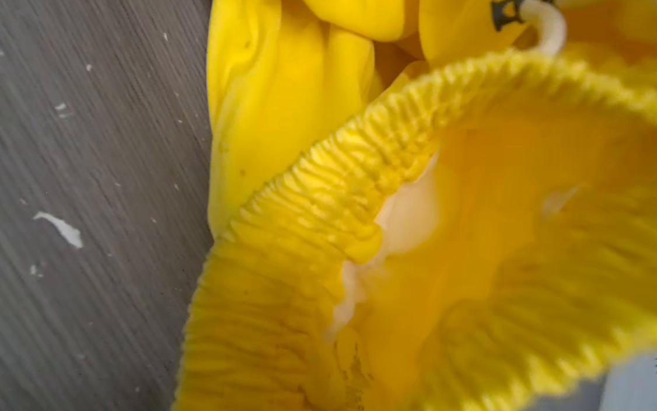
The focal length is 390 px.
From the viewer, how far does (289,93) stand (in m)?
0.171

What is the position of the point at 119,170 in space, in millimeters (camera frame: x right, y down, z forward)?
(-74, -12, 130)

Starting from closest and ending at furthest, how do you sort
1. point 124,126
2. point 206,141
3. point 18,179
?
point 18,179
point 124,126
point 206,141

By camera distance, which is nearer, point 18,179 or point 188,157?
point 18,179

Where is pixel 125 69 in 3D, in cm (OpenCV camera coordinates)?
(-7.4, -4.6, 13.6)

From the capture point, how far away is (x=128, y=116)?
134mm

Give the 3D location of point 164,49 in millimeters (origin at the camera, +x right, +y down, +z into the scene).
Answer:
(-64, -57, 147)

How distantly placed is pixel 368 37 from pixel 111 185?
0.409 ft

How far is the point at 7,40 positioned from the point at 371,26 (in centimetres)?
13.3

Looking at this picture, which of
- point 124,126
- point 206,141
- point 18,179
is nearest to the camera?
point 18,179

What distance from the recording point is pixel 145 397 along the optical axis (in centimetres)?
12.7

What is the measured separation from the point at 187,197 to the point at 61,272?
1.97 inches

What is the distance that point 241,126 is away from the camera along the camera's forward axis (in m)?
0.155

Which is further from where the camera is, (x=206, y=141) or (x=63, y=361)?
(x=206, y=141)

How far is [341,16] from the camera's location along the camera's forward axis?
16.4cm

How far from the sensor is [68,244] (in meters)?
0.116

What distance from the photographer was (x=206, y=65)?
16.0 cm

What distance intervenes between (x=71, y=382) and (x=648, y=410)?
527 mm

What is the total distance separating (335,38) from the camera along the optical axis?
7.02 inches

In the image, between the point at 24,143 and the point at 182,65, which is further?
the point at 182,65

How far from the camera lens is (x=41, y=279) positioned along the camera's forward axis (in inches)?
4.31

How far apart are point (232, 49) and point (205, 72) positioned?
1.4cm

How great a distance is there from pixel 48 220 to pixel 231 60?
0.089 meters
